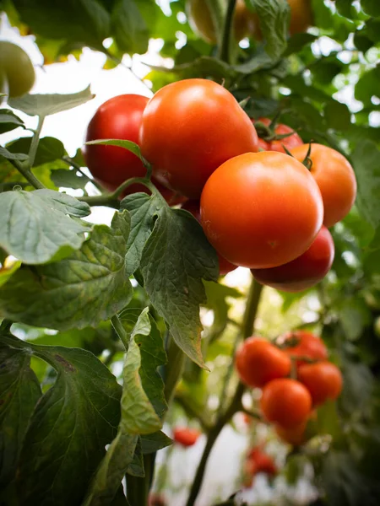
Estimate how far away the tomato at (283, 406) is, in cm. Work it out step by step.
Edge pixels: (260, 403), (312, 403)
Physical span ≈ 8.6 cm
Apparent span = 312 - 260 = 52 px
Focal length ≈ 430 px
Depth = focal length * physical span / apparent span = 430 * 8.6 / 52 = 71.1 cm
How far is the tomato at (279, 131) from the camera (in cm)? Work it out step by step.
Edge pixels: (255, 123), (301, 138)
Physical span ≈ 5.1 cm
Apparent span = sqrt((301 - 255)^2 + (138 - 123)^2) = 48 px
Depth = focal length * physical span / apparent span = 430 * 5.1 / 48 = 45.7 cm
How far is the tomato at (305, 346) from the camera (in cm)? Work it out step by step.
Edge pixels: (282, 346), (326, 346)
Physical span ≈ 8.5 cm
Apparent span = 326 - 282 = 44 px
Depth = focal length * physical span / apparent span = 430 * 8.5 / 44 = 83.1 cm
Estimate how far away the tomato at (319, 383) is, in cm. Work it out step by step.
Edge pixels: (297, 378), (342, 378)
Physical span ≈ 8.2 cm
Apparent span = 342 - 297 = 45 px
Depth = focal length * physical span / apparent span = 430 * 8.2 / 45 = 78.4 cm
